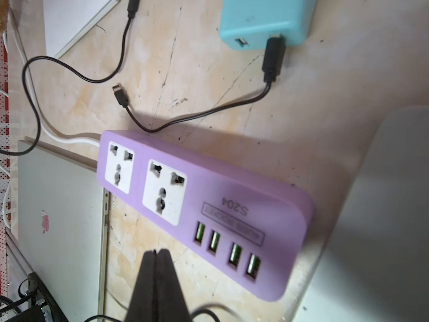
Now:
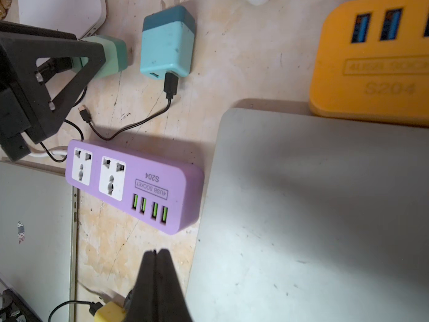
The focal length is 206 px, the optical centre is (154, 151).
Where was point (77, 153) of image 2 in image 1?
[113, 149]
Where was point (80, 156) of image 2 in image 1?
[117, 153]
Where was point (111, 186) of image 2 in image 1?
[160, 202]
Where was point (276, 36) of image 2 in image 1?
out of view
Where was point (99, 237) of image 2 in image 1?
[135, 250]
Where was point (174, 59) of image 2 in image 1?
[295, 13]
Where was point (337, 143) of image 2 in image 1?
out of view
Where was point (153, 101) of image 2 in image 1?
[227, 83]
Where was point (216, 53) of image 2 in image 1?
[367, 2]
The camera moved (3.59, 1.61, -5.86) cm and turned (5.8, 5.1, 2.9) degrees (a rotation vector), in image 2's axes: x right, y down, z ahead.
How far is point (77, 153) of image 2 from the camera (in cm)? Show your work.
Match in image 1: (113, 149)
Lens distortion: small
With the camera's turn undone = (113, 149) rotated by (-5.8, -5.1, -2.9) degrees = (94, 173)
Shift in y = 173 - 153 = 20 px
Pixels from centre = 173 - 151 = 22 px
Depth = (focal length * move down - pixels from centre * move ahead) / shift = (206 * 1.61 - 22 * (-5.86)) / 20 = (331.66 - (-128.92)) / 20 = 460.58 / 20 = 23.0 cm
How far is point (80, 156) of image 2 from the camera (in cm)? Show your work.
Match in image 1: (117, 153)
Lens distortion: small
With the camera's turn undone = (117, 153) rotated by (-5.8, -5.1, -2.9) degrees = (98, 177)
Shift in y = 177 - 156 = 21 px
Pixels from centre = 177 - 151 = 26 px
Depth = (focal length * move down - pixels from centre * move ahead) / shift = (206 * 1.61 - 26 * (-5.86)) / 21 = (331.66 - (-152.36)) / 21 = 484.02 / 21 = 23.0 cm
